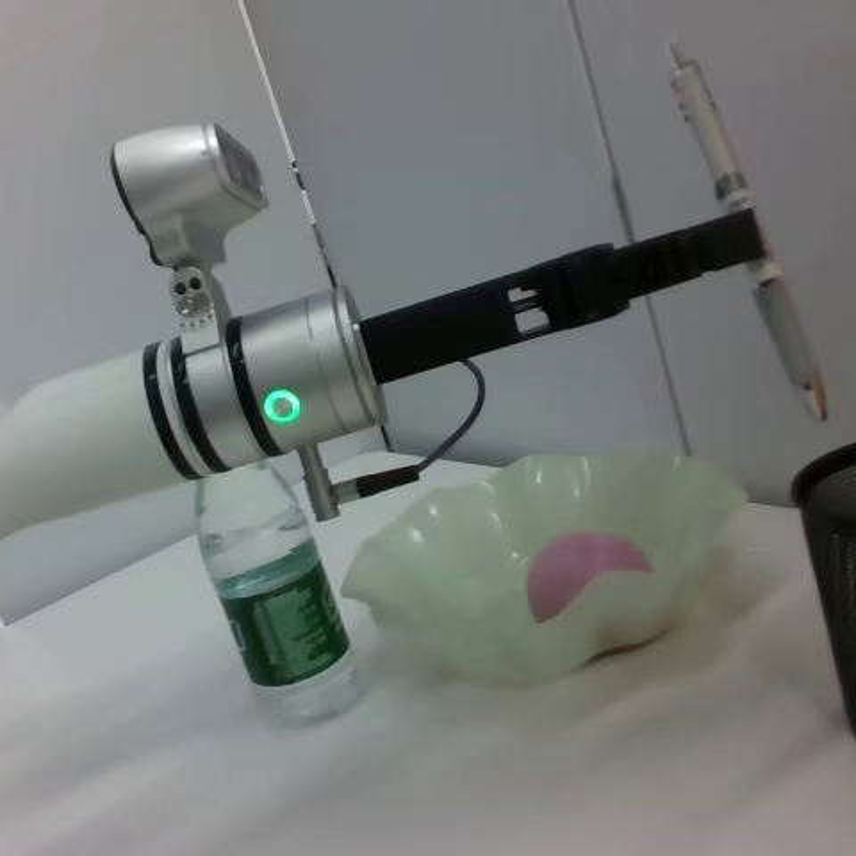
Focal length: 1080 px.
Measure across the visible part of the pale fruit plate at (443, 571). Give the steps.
Actual size ~ 19.6 cm
Opposite edges: (380, 624), (743, 495)
Apparent size = sqrt((743 - 380)**2 + (624 - 495)**2) = 385 px
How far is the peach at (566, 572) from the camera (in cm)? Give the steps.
Actual size ~ 5.7 cm
Opposite edges: (528, 591), (629, 542)
Apparent size = sqrt((629 - 528)**2 + (591 - 542)**2) = 112 px
Distance from the camera = focal length * actual size / apparent size = 1080 * 5.7 / 112 = 55.0 cm
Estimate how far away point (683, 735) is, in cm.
46.6
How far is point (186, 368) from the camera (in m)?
0.41
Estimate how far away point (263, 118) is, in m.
0.98
